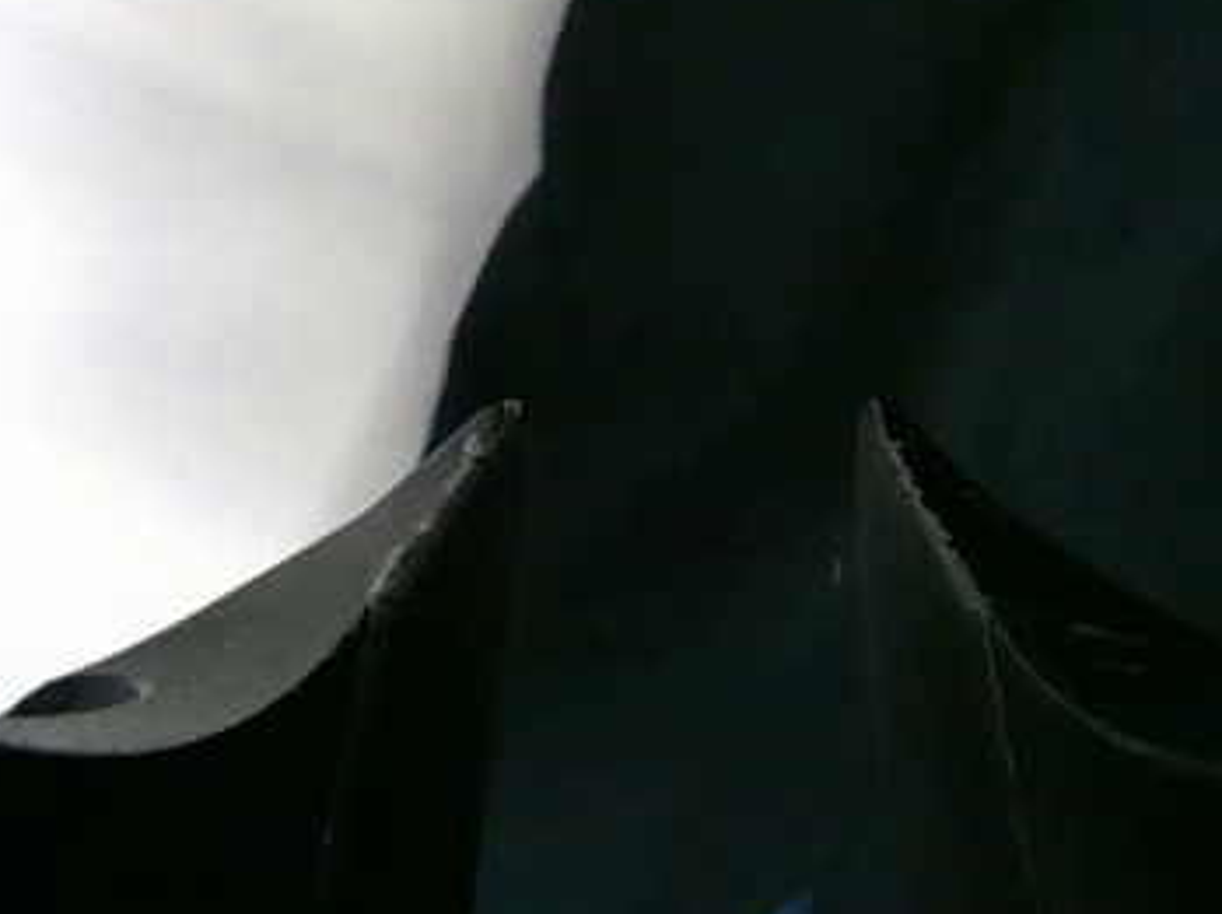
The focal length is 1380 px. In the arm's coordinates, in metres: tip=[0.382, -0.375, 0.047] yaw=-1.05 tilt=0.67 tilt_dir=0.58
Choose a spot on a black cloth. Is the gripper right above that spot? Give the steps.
Black cloth: pixel (1181, 19)
Where the gripper would land: (687, 369)
Error right in the image ≈ 0.060 m
Error up in the image ≈ 0.043 m
Image right, in the arm's axes = (cos(yaw), sin(yaw)) = (cos(-1.05), sin(-1.05)) = (0.498, -0.867)
Image up, in the arm's axes = (-sin(yaw), cos(yaw)) = (0.867, 0.498)
Move = error right · image right + error up · image up = 0.060 · (0.498, -0.867) + 0.043 · (0.867, 0.498) = (0.067, -0.031) m
New position = tip + move = (0.382, -0.375) + (0.067, -0.031) = (0.449, -0.406) m
Length of the move = √(0.067² + (-0.031)²) = 0.074 m
Lined up (within 0.02 m)? 0.074 ≥ 0.02, so no
